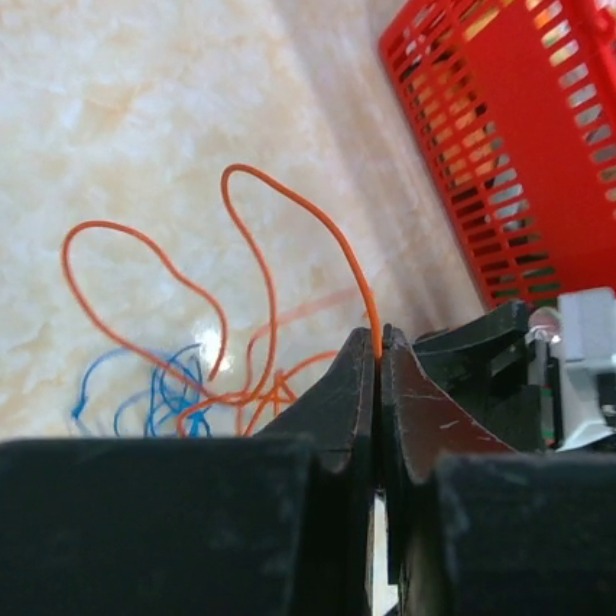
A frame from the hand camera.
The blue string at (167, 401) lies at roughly 0.398 meters from the camera.
